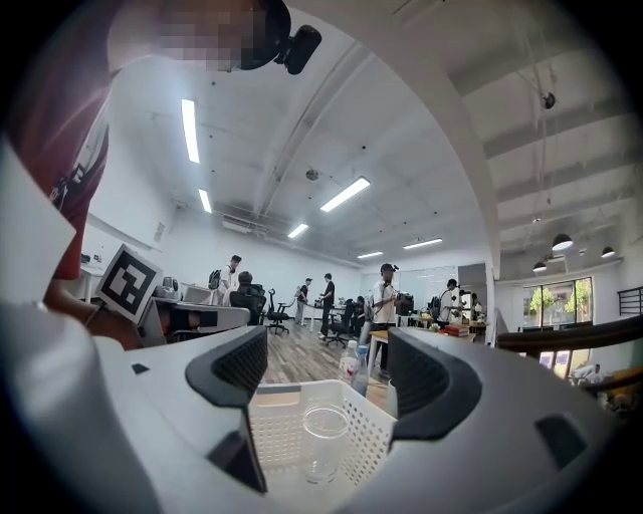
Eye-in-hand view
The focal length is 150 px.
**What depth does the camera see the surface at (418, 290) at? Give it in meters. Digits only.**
4.99

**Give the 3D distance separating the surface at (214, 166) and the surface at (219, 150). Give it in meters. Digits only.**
0.60

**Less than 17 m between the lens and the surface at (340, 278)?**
yes

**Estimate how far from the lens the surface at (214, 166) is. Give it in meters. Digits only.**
2.82

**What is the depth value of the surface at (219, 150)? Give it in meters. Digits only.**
2.40

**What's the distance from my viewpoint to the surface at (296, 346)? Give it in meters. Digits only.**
2.94

